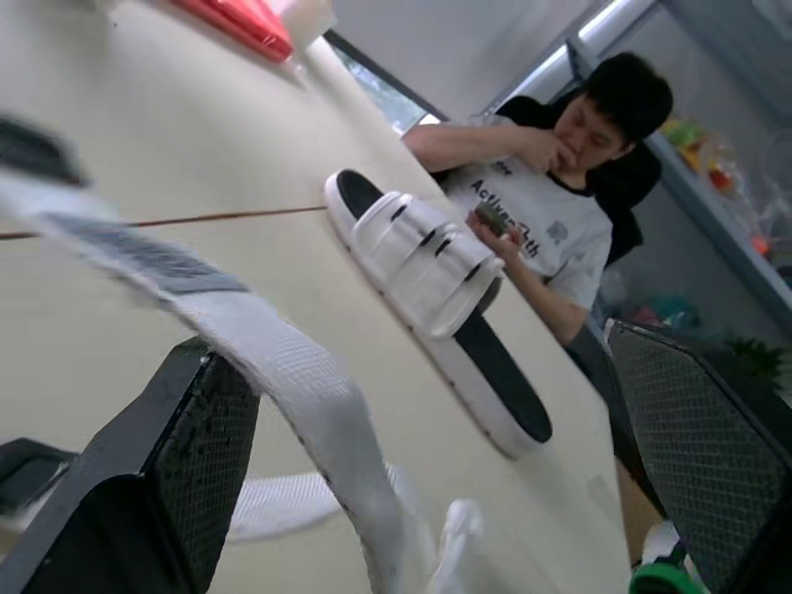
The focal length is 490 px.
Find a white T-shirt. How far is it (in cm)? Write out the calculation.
Pixel: (564, 228)
Endpoints: (478, 163), (602, 268)
Size in pixels = √((602 − 478)² + (268 − 163)²) = 162 px
Real size ≈ 36.5 cm
Distance from the camera = focal length × real size / size in pixels = 490 × 36.5 / 162 = 110.4 cm
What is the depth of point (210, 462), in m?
0.07
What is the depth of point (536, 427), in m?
0.36
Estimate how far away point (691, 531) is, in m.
0.07
